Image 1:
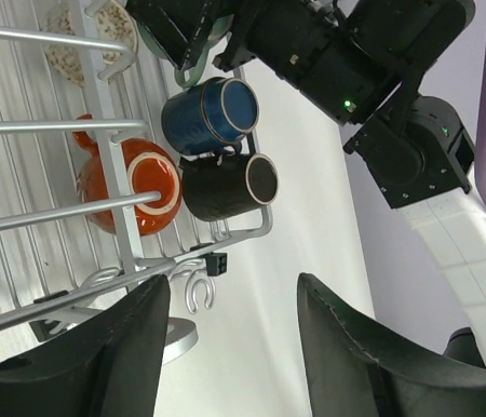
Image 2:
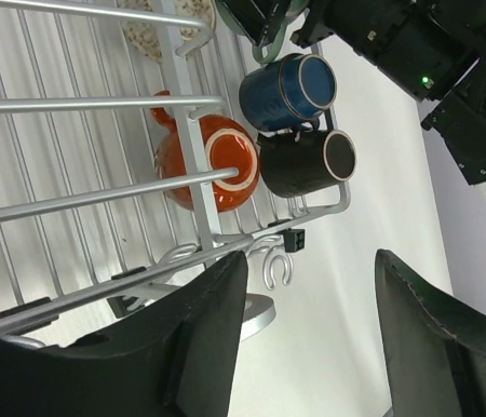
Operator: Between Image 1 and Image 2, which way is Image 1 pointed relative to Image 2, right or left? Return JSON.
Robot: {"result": "right"}
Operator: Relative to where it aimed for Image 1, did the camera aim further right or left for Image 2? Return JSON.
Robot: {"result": "left"}
